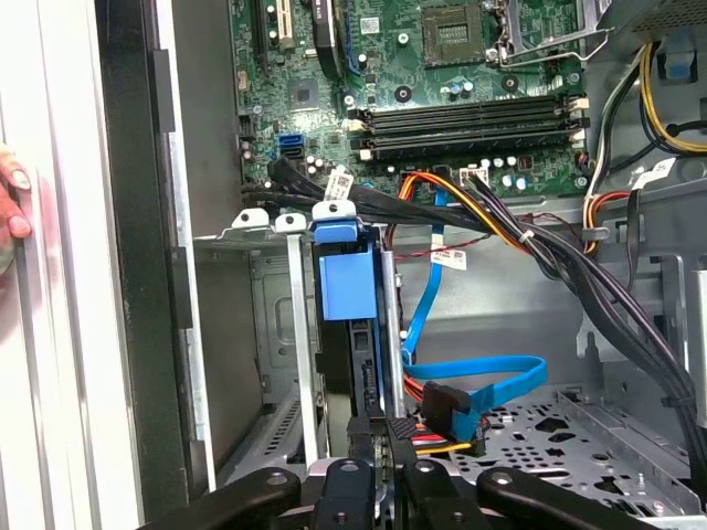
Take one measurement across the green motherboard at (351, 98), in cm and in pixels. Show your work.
Physical size ≈ 22.3 cm
Edge pixels: (239, 98), (556, 98)
Size in the image = 556 - 239 = 317 px
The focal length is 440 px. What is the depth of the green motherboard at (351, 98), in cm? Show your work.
Depth = focal length · physical size / size in the image = 440 · 22.3 / 317 = 31.0 cm
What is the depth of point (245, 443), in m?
0.259
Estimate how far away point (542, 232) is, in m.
0.261
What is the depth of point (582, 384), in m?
0.324
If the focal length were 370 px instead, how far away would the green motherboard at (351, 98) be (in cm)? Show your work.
Depth = focal length · physical size / size in the image = 370 · 22.3 / 317 = 26.0 cm
